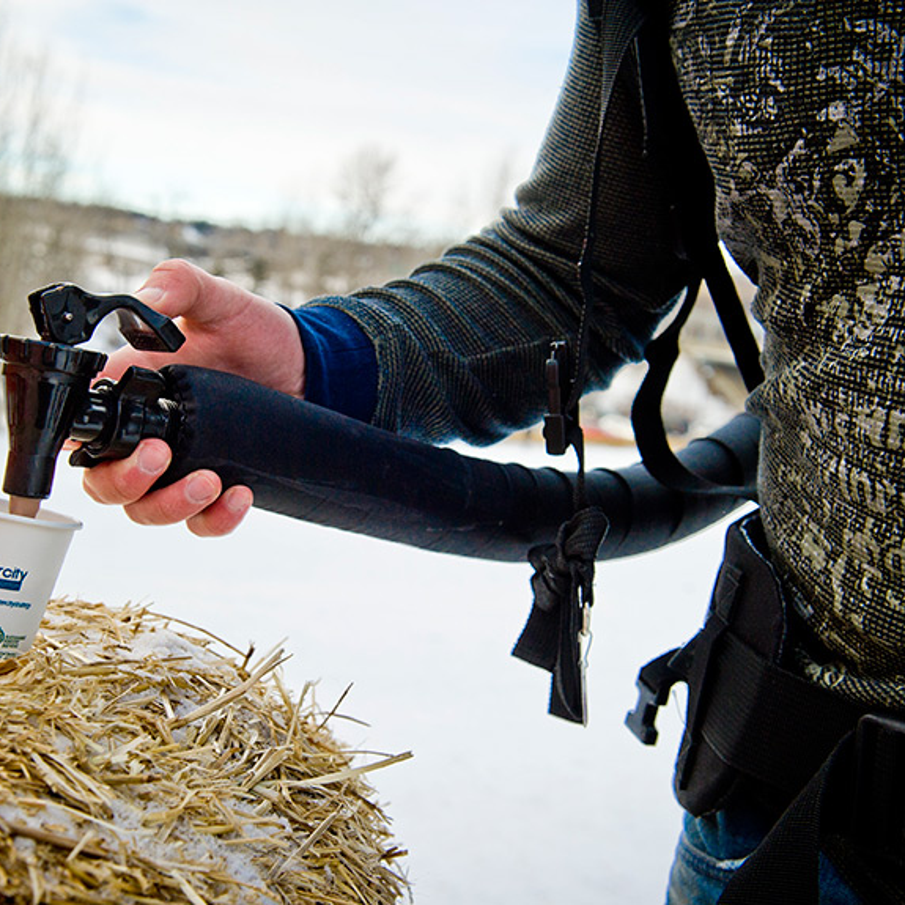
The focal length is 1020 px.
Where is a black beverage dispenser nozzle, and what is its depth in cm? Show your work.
Position in the image: (73, 389)
Edge pixels: (13, 510), (126, 296)
Size in pixels = √((126 - 13)² + (510 - 296)²) = 242 px
Actual size ≈ 9.0 cm
Distance = focal length × actual size / size in pixels = 1020 × 9.0 / 242 = 37.9 cm
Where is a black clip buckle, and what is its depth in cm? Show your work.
Position in the image: (559, 402)
Edge pixels: (559, 340), (559, 454)
Size in pixels = 454 - 340 = 114 px
Actual size ≈ 5.1 cm
Distance = focal length × actual size / size in pixels = 1020 × 5.1 / 114 = 45.6 cm
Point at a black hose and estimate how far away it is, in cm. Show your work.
Position in the image: (427, 474)
Edge pixels: (172, 441), (729, 512)
Size in pixels = √((729 - 172)² + (512 - 441)²) = 562 px
Actual size ≈ 25.4 cm
Distance = focal length × actual size / size in pixels = 1020 × 25.4 / 562 = 46.1 cm
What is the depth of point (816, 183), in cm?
36.6
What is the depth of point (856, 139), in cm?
35.4
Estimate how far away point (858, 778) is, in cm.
34.7
